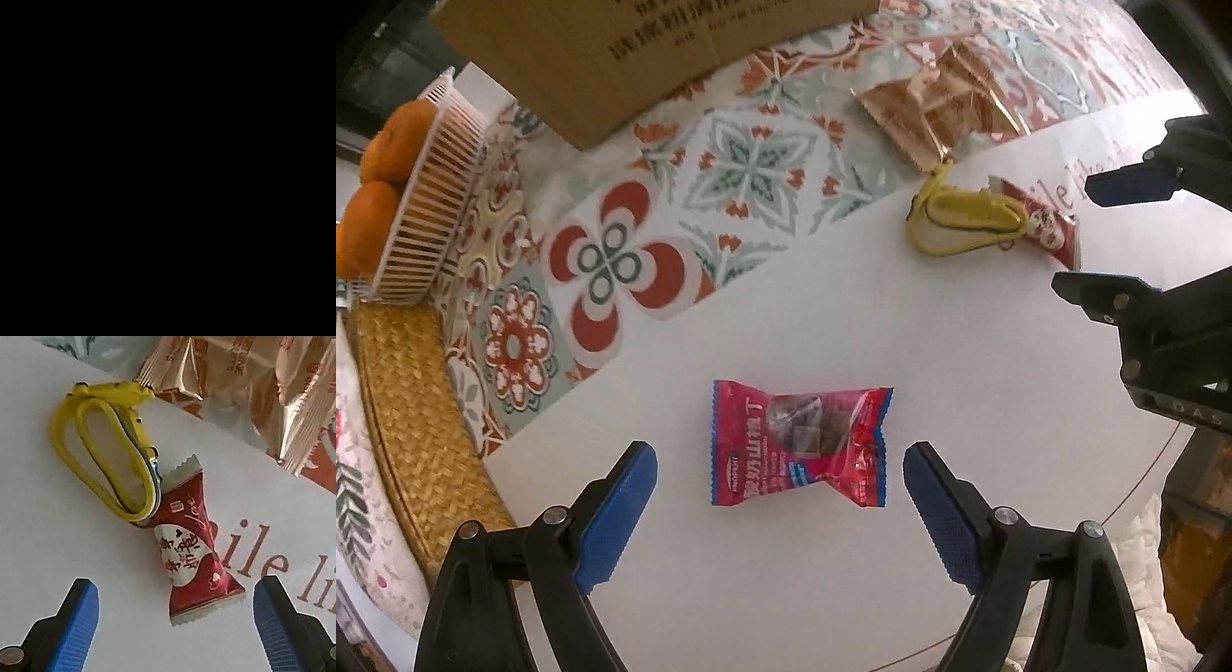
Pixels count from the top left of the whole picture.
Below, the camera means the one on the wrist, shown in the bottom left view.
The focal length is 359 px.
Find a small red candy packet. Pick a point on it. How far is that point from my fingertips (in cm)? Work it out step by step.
Where the fingertips would meet: at (177, 591), depth ≈ 12.9 cm
Small red candy packet: at (189, 552), depth ≈ 14.1 cm
Ahead = object depth − fingertip depth = 14.1 − 12.9 = 1.2 cm
Right of the fingertips ≈ 0.5 cm
Down from the fingertips ≈ -1.3 cm
Total distance = √(ahead² + right² + down²) = √(1.2² + 0.5² + (-1.3)²) = 1.8 cm
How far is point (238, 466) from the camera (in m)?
0.161
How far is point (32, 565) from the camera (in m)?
0.154
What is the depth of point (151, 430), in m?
0.156
